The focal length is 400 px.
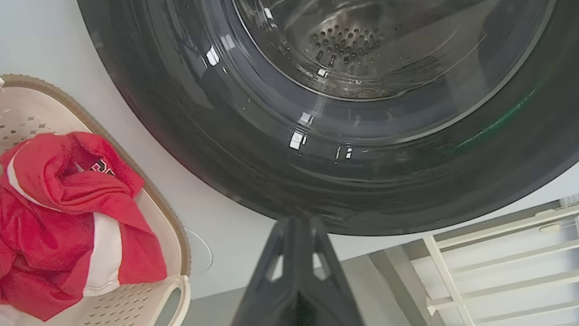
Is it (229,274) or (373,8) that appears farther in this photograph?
(229,274)

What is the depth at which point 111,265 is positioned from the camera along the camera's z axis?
0.419 m

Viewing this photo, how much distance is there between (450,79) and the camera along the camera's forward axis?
14.74 inches

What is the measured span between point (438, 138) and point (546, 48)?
11.5 cm

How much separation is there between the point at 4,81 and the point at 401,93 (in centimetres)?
38.6

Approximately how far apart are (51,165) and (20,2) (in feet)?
0.560

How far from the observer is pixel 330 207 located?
42.5 cm

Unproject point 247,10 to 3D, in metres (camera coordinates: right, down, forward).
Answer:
(-0.041, -0.149, 0.385)

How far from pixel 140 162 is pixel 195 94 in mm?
150

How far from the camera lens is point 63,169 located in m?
0.398

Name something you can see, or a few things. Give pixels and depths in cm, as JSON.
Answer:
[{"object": "perforated steel drum", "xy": [347, 42], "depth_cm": 39.5}]

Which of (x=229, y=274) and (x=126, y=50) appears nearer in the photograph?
(x=126, y=50)

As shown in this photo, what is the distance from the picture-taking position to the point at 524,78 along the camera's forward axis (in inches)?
13.22

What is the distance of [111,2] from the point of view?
0.338m

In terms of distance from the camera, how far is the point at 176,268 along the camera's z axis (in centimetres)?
48.5

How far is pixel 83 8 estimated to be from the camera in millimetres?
345

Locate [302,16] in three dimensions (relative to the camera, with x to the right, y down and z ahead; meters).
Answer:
(0.013, -0.143, 0.387)
